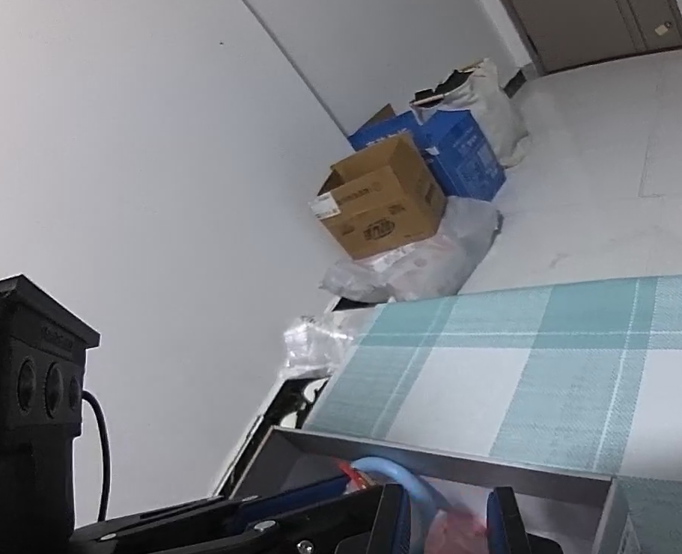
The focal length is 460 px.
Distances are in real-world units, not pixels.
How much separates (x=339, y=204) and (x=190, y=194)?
36.7 centimetres

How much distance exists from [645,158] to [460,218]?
0.573 m

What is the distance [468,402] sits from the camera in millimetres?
252

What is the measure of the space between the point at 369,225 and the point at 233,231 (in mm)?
338

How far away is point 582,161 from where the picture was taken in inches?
49.07

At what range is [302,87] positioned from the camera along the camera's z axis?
1.285m

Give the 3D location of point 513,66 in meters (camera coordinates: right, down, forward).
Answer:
(0.833, -1.178, 2.193)

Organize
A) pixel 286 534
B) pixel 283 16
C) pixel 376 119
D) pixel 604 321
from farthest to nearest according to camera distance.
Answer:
pixel 376 119, pixel 283 16, pixel 604 321, pixel 286 534

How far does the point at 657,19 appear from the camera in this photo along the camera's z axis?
5.253 feet

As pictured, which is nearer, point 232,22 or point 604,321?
point 604,321

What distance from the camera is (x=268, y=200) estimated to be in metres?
1.186

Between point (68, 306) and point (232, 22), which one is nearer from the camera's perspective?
point (68, 306)

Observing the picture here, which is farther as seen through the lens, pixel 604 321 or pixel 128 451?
pixel 128 451

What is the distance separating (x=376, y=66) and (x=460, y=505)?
1.571 m

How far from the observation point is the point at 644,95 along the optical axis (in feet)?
4.555

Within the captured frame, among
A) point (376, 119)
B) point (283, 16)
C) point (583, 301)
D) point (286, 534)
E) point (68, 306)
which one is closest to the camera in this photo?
point (286, 534)

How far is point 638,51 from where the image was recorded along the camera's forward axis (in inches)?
70.17

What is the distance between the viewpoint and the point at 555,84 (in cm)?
197.9

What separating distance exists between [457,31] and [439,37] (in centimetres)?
16.6

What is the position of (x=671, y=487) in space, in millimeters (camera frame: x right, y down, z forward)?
(134, 82, 139)

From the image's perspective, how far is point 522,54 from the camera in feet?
7.146

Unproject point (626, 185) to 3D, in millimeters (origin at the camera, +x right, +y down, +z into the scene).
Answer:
(718, -278, 1030)

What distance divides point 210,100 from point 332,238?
0.519 meters
